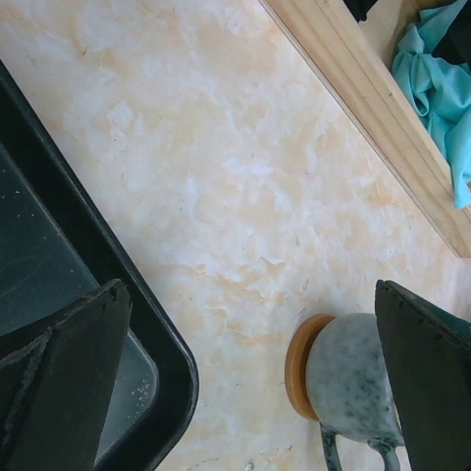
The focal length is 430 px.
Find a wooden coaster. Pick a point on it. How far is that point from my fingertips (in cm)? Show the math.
Where the fingertips would meet: pixel (251, 290), depth ≈ 14.9 cm
Wooden coaster: pixel (312, 326), depth ≈ 35.7 cm
Ahead = object depth - fingertip depth = 35.7 - 14.9 = 20.8 cm
Right of the fingertips ≈ 5.2 cm
Down from the fingertips ≈ 5.7 cm
Straight-line distance = √(ahead² + right² + down²) = √(20.8² + 5.2² + 5.7²) = 22.2 cm
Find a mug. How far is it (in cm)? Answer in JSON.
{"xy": [346, 377], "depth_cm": 29.5}
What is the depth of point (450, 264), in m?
0.561
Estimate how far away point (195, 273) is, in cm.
28.8
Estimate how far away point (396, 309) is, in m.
0.128
